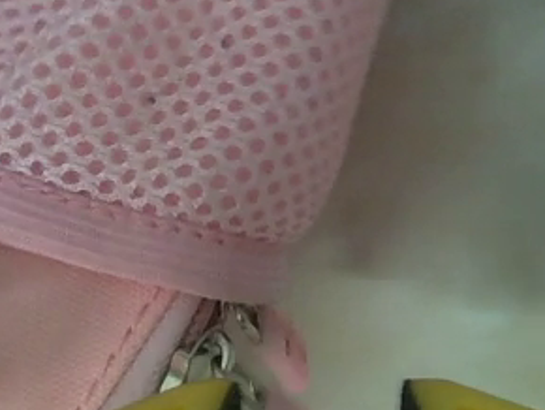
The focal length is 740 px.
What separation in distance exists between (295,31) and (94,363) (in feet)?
0.201

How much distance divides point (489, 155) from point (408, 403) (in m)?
0.089

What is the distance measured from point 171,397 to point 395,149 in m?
0.101

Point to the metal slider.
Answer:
[215,360]

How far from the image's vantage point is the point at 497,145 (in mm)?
164

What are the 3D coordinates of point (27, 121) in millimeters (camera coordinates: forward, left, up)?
(111, 36, 12)

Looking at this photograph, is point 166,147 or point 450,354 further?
point 450,354

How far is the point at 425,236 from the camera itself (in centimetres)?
16.8

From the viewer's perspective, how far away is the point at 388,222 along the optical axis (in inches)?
6.75

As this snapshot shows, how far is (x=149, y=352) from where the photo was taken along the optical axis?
12.0cm

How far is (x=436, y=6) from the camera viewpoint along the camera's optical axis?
0.564ft

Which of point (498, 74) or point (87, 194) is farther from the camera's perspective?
point (498, 74)

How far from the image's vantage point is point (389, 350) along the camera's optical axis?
169mm

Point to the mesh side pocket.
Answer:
(168, 36)

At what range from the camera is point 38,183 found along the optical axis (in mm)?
111

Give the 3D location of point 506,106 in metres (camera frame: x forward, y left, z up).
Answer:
(0.164, -0.053, 0.022)

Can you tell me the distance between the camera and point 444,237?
16.6cm
